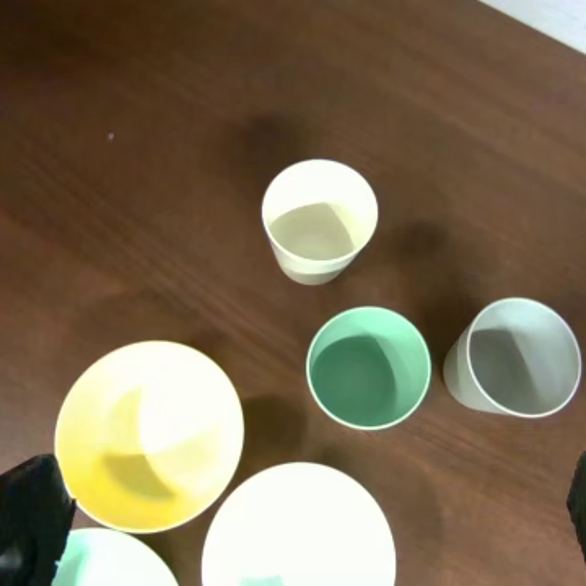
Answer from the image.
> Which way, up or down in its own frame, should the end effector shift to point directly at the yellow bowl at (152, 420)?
Down.
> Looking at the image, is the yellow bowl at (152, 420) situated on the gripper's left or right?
Left.
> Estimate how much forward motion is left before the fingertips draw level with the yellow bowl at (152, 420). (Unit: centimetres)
About 23.5 cm.
